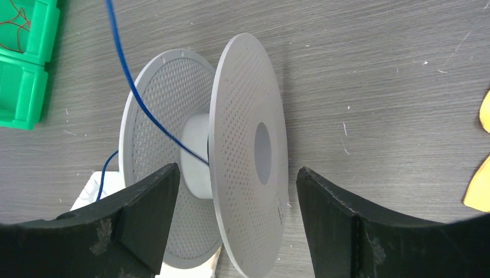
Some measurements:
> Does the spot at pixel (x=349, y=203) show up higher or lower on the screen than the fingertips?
Lower
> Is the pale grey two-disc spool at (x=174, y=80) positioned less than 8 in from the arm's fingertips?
Yep
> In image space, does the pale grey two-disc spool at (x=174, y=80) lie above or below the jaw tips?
Above
